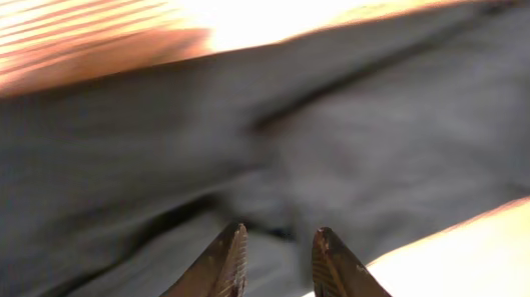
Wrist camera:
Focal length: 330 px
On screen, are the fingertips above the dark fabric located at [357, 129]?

no

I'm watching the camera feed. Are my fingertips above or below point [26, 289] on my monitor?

above

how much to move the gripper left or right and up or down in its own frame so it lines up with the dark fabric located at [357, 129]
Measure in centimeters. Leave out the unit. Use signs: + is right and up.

[5.0, -2.5]

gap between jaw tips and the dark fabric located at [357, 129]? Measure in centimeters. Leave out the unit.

13.4

